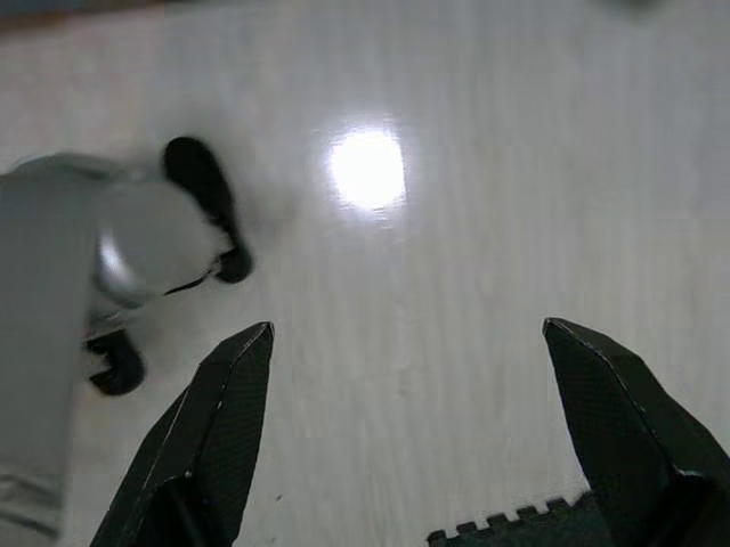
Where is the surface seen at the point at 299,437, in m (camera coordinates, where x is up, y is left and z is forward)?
(-0.257, 0.102, 0.685)

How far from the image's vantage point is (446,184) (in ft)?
2.025

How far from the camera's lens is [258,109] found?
0.569 meters

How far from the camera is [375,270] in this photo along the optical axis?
637 millimetres

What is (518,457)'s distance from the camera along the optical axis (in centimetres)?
72.1

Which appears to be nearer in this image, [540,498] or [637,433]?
[637,433]

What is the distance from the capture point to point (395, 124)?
59.1 centimetres

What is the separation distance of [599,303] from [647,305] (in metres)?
0.078

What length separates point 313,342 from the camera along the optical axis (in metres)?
0.653

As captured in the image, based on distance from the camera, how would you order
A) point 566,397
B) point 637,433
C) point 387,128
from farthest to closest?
point 387,128 > point 566,397 > point 637,433

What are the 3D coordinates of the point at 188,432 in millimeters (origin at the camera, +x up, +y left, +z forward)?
(-26, 28, 71)

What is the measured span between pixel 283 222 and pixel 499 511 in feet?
1.864

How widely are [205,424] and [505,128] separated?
610 mm

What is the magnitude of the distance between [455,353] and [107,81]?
1.873 feet

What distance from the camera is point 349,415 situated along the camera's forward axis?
0.683m

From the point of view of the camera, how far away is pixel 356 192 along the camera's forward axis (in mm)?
608

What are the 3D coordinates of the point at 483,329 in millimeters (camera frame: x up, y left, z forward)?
(-94, -167, 669)

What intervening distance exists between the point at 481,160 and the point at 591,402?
0.561 metres

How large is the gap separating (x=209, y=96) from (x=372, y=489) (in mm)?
607

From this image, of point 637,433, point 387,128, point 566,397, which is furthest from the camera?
point 387,128

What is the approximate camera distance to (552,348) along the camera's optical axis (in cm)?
11.0

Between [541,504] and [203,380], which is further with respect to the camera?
[541,504]

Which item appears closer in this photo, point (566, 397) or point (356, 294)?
point (566, 397)
